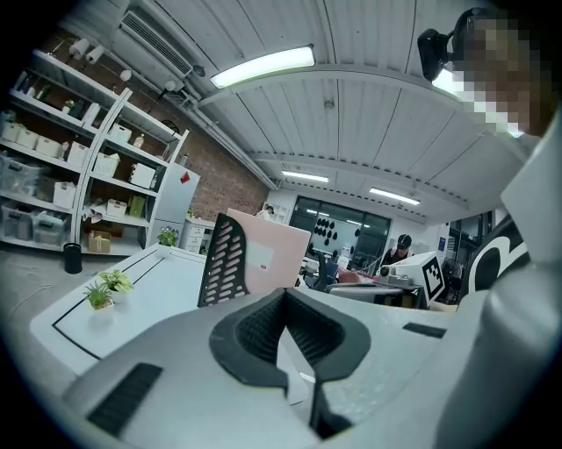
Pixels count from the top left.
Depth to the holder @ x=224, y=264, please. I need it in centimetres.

34.4 cm.

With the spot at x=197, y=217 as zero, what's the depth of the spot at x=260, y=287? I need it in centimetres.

-253.5 cm.

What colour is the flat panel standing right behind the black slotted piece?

The panel is pale pink.

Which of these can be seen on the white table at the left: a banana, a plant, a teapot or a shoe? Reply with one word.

Plant

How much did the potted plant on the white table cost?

Can't tell from the photo.

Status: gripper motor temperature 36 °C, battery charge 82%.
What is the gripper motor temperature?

36 °C

